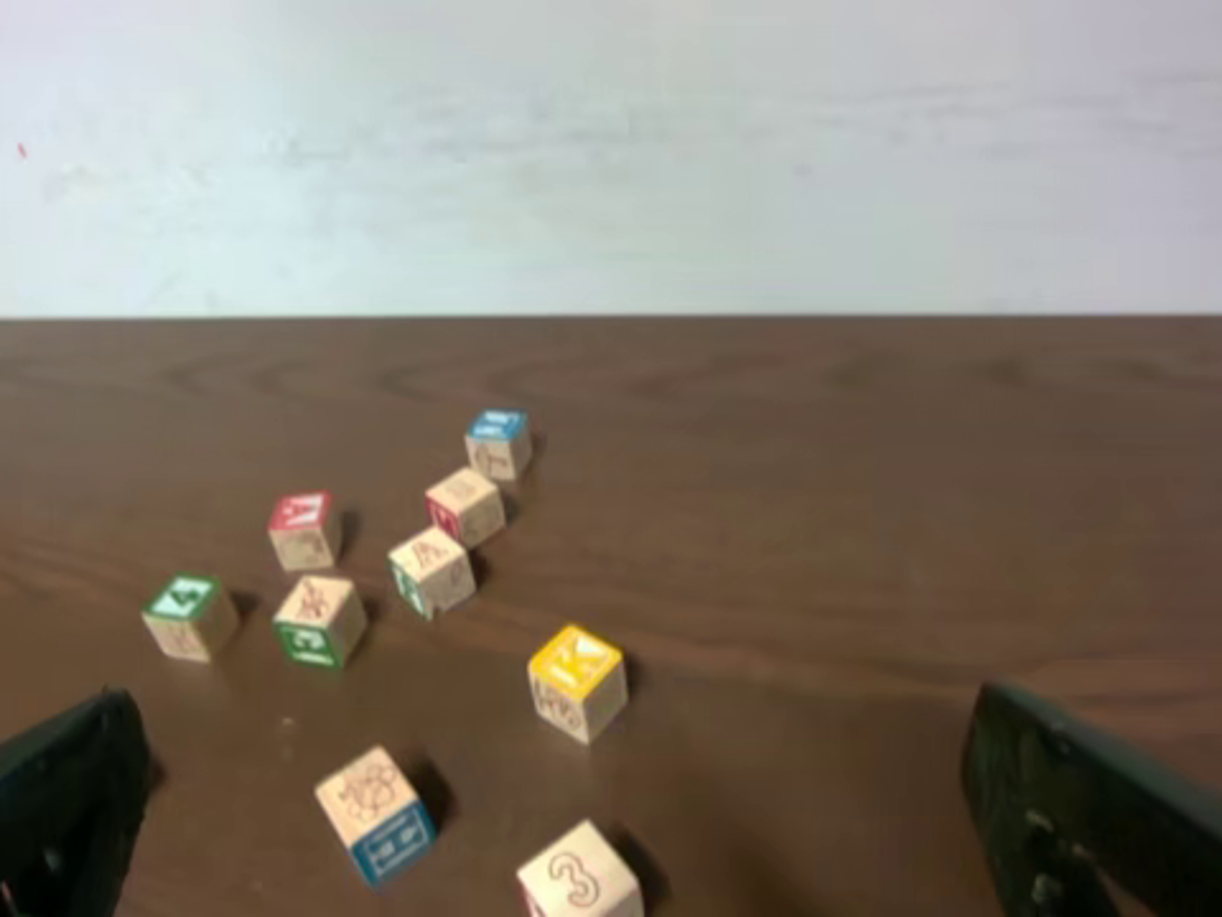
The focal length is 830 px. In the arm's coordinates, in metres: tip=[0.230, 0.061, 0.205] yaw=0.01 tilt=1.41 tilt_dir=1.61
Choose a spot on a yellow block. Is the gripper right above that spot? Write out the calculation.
Yellow block: at (574, 663)
Spot straight below the gripper: below the picture
Gap right in the picture ≈ -0.017 m
Gap up in the picture ≈ 0.177 m
Picture right, in the arm's axes = (cos(yaw), sin(yaw)) = (cos(0.01), sin(0.01)) = (1.000, 0.010)
Picture up, in the arm's axes = (-sin(yaw), cos(yaw)) = (-0.010, 1.000)
Move = gap right * picture right + gap up * picture up = -0.017 * (1.000, 0.010) + 0.177 * (-0.010, 1.000) = (-0.019, 0.177) m
Goal = tip + move = (0.230, 0.061) + (-0.019, 0.177) = (0.211, 0.238) m
Length of the move = sqrt((-0.019)^2 + 0.177^2) = 0.178 m
Lined up (within 0.02 m)? 0.178 >= 0.02, so no
